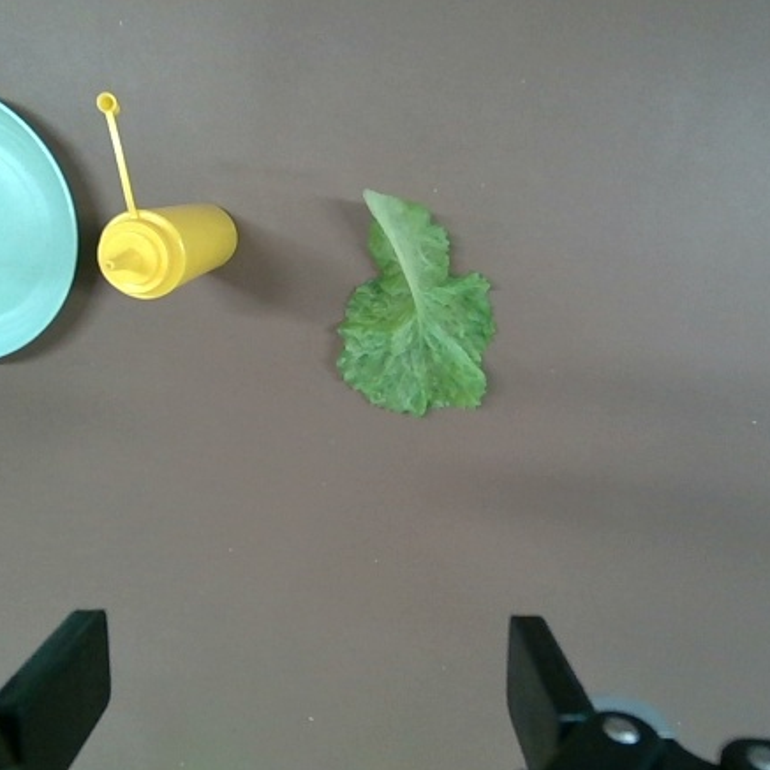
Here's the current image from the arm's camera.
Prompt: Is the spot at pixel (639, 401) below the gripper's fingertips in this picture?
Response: No.

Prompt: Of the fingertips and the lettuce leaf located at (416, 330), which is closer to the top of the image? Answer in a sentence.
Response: The lettuce leaf located at (416, 330) is nearer the top of the image than the fingertips.

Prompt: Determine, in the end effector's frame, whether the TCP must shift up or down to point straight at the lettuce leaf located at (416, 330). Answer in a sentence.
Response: For pointing at the lettuce leaf located at (416, 330), the required vertical shift in the gripper's frame is up.

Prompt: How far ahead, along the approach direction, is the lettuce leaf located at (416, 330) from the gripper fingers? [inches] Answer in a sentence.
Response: Counting only the direction the gripper points, the lettuce leaf located at (416, 330) is ahead of the jaw tips by 13.2 in.

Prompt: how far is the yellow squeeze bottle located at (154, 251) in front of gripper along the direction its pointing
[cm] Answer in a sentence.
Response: Ignoring sideways offset, the yellow squeeze bottle located at (154, 251) is ahead of the fingertips along the approach axis by 20.3 cm.

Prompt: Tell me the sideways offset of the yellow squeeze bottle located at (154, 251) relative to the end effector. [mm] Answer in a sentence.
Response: The lateral move that lines the hand up with the yellow squeeze bottle located at (154, 251) is 94 mm left.

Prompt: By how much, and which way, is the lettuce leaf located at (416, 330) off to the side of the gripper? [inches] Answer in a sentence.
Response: Seen from the wrist camera, the lettuce leaf located at (416, 330) is offset from the fingertips by 2.1 in right.

